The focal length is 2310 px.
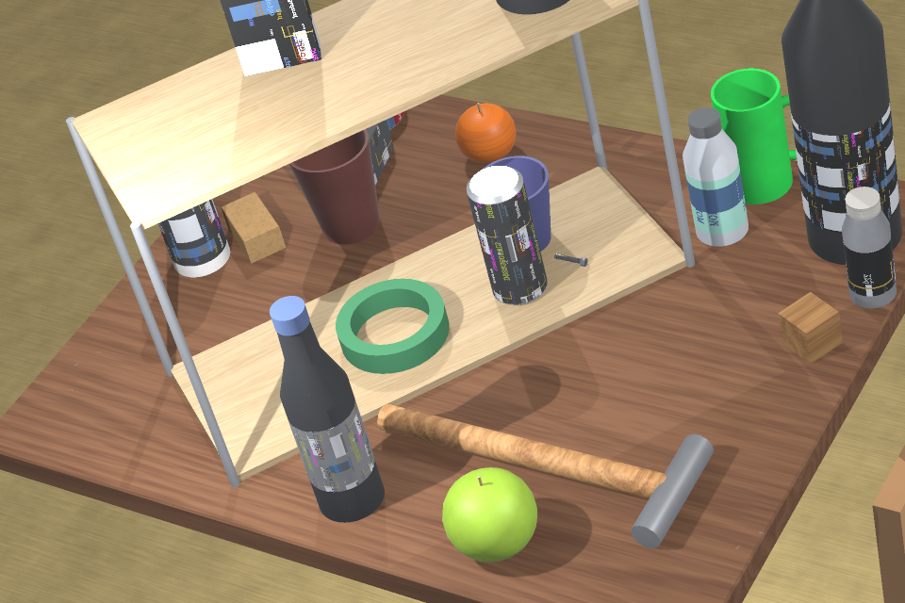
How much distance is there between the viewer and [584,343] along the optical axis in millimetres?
2134

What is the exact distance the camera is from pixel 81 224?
359.2cm

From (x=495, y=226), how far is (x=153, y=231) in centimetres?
151.9

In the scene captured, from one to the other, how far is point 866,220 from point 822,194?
72 mm

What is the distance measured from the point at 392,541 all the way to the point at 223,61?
445mm

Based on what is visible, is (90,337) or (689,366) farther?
(90,337)

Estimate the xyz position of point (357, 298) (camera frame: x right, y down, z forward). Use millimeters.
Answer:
(-90, -3, 2196)

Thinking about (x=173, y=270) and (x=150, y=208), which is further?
(x=173, y=270)

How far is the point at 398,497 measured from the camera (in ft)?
6.68

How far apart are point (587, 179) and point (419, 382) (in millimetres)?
306

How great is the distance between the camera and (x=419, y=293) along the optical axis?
2183 millimetres

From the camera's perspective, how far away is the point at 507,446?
6.636 feet

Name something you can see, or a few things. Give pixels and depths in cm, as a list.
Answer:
- can (507, 235): 211.6 cm
- hammer (569, 464): 199.3 cm

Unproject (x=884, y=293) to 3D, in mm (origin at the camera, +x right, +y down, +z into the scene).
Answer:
(389, -7, 2081)

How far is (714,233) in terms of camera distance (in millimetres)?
2184

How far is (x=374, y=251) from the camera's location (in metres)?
2.29

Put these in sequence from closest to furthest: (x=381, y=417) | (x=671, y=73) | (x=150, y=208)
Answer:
1. (x=150, y=208)
2. (x=381, y=417)
3. (x=671, y=73)

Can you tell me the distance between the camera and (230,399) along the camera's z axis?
7.100 feet
